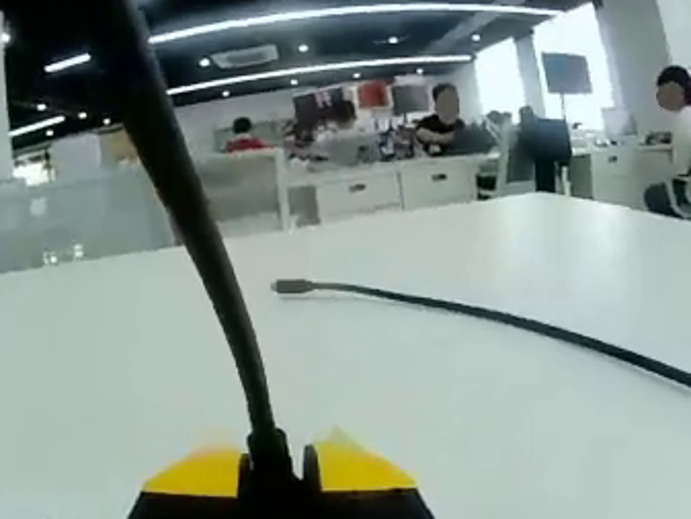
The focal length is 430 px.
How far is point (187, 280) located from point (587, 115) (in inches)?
242.76

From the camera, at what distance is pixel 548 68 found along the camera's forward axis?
120.84 inches

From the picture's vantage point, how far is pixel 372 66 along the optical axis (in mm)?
5387

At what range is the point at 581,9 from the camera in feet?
15.293

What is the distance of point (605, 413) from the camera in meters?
0.160

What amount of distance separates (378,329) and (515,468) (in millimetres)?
155

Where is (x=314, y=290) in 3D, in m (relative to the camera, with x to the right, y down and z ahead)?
(-0.027, 0.028, 0.385)

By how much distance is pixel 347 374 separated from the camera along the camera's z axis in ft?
0.771

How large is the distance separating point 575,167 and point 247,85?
4.115m

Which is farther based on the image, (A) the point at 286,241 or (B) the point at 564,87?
(B) the point at 564,87

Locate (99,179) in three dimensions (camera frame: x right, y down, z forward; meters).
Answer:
(-0.556, -0.180, 0.860)

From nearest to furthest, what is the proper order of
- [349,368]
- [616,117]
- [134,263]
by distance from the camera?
[349,368], [134,263], [616,117]

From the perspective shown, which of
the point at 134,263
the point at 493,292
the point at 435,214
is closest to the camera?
the point at 493,292

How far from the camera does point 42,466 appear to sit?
5.94 inches

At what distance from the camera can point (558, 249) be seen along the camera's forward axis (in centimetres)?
40.8

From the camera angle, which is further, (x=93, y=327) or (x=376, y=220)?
(x=376, y=220)

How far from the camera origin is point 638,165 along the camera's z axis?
7.660 feet

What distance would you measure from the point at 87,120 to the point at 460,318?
18.918 ft

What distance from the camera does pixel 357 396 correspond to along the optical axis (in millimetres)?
212

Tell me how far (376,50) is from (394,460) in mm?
5877

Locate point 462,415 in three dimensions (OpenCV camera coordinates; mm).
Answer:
(55, 71, 185)

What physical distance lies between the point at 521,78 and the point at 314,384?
651.5 centimetres

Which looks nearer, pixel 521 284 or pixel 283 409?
pixel 283 409
